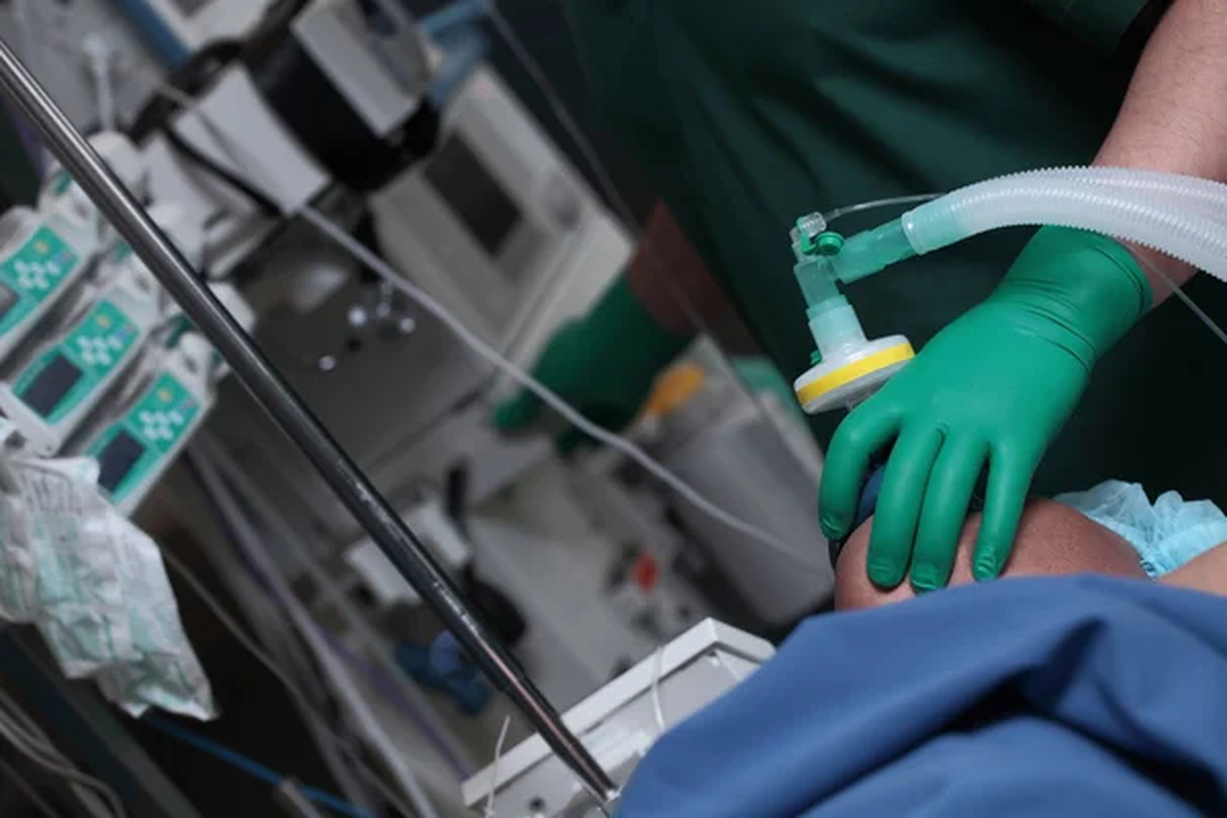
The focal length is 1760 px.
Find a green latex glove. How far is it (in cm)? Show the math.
Pixel: (980, 407)
Edge pixels: (870, 575), (1111, 240)
Apparent span = sqrt((1111 - 870)^2 + (575 - 240)^2) = 413 px
Physical span ≈ 21.0 cm
Depth = focal length * physical span / apparent span = 1760 * 21.0 / 413 = 89.5 cm
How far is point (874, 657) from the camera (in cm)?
76.6
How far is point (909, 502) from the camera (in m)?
0.872
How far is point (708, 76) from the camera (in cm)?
111.0
